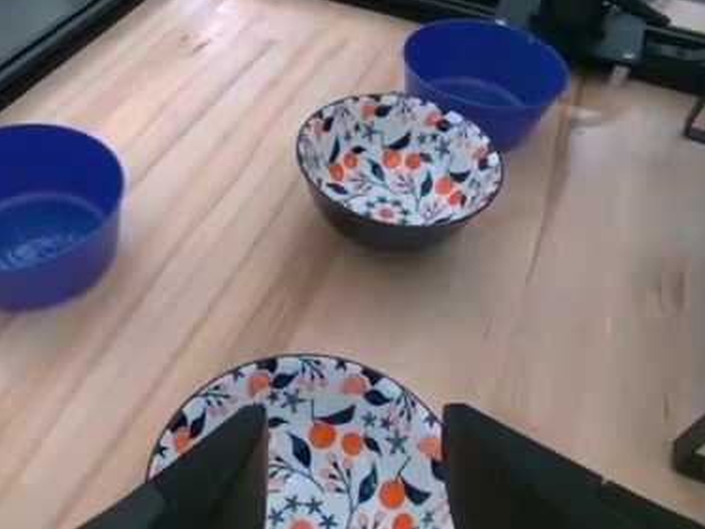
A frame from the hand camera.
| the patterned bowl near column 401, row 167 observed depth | 15.7 inches. |
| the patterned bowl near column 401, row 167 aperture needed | 4.5 inches. |
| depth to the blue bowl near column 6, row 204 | 14.9 inches. |
